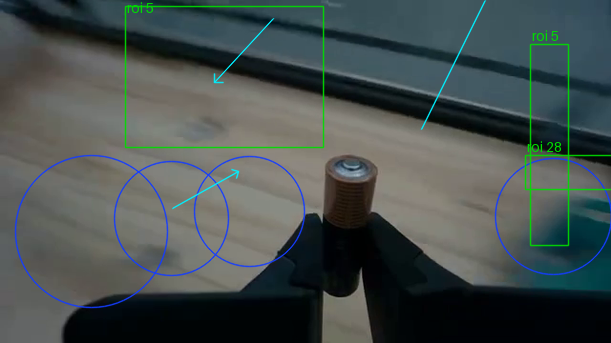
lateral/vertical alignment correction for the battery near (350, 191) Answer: Translate 0.1 cm to the right and 2.2 cm up.
